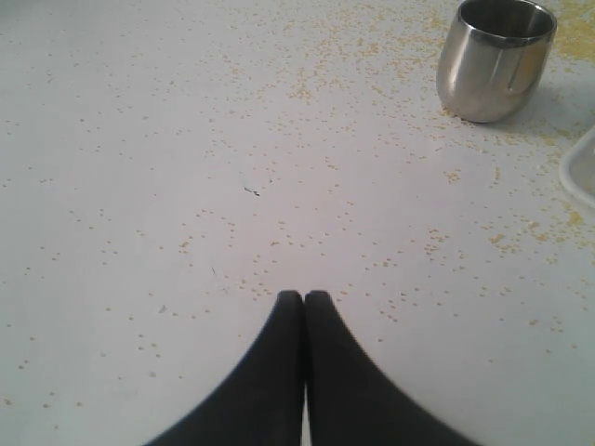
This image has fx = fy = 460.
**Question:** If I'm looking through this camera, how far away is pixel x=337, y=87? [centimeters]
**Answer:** The depth is 41.1 cm.

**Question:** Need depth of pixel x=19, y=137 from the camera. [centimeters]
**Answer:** Close to 38.3 cm.

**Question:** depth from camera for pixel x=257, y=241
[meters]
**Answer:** That's 0.295 m.

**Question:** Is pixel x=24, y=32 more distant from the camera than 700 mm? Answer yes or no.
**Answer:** no

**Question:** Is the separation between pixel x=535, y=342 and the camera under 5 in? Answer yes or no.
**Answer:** no

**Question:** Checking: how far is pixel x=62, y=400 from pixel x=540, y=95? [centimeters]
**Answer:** Straight line: 40.4 cm.

